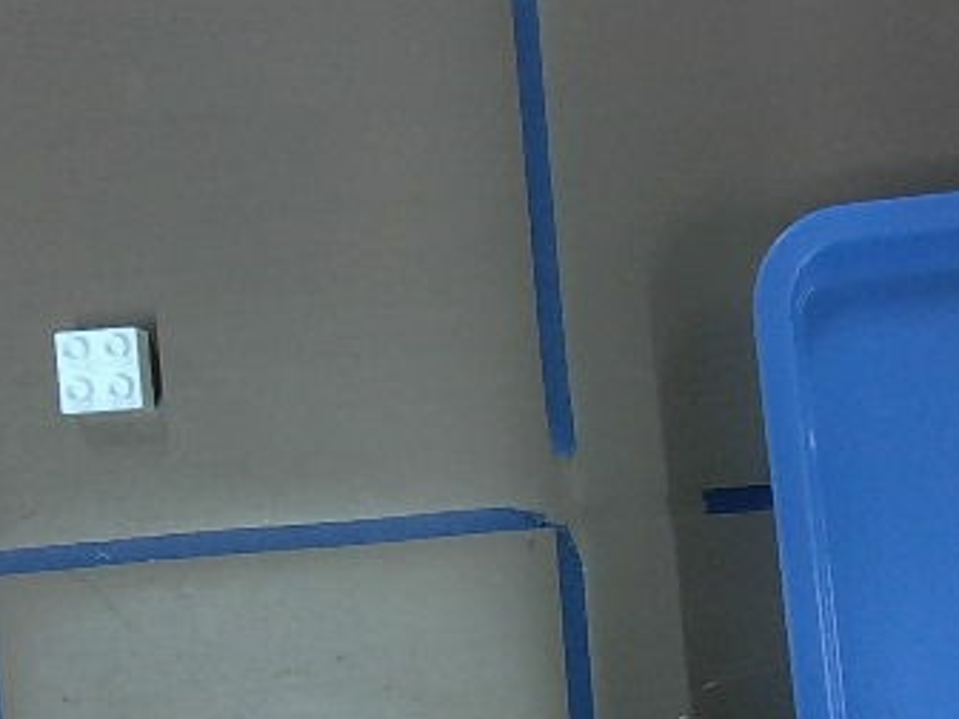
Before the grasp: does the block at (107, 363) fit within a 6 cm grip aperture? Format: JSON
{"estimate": true}
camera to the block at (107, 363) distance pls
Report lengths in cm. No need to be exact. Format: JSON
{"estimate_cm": 53}
